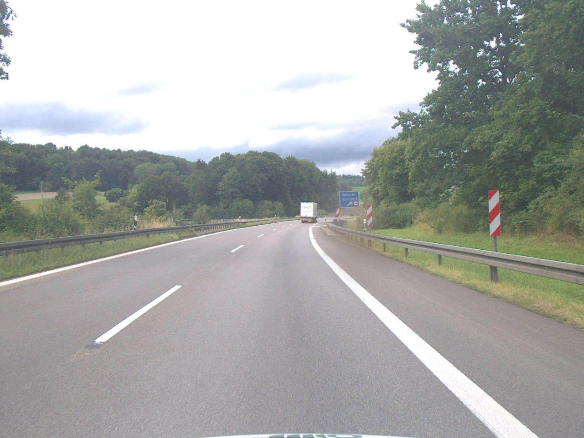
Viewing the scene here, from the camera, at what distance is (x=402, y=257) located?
20690 millimetres

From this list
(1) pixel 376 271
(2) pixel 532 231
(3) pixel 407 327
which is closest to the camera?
(3) pixel 407 327

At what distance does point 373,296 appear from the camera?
450 inches

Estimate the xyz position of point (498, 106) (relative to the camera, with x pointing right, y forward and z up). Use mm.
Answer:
(9951, 28560, 5200)

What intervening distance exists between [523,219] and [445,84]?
15.4m

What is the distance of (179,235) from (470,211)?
18.4 m

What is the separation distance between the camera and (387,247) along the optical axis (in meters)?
27.5

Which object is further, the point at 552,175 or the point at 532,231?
the point at 552,175

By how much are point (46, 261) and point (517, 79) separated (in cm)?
2154

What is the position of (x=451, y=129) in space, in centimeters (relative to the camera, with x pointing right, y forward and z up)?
(814, 3013, 437)

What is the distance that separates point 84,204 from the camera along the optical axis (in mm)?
42486

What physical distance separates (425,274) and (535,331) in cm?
772

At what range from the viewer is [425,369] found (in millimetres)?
6165

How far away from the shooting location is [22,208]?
28.8 metres

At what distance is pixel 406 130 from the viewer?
33.5 metres

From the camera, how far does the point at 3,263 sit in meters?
14.5

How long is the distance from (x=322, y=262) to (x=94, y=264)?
7.37 meters

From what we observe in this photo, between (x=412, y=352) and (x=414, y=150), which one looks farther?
(x=414, y=150)

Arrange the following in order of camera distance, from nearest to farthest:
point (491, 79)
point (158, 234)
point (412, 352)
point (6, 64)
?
point (412, 352) → point (6, 64) → point (491, 79) → point (158, 234)

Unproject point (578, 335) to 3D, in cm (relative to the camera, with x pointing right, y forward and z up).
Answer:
(377, 780, -147)

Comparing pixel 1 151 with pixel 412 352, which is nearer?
pixel 412 352

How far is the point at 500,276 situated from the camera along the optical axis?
13.9 m

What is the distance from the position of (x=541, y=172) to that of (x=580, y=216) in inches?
188
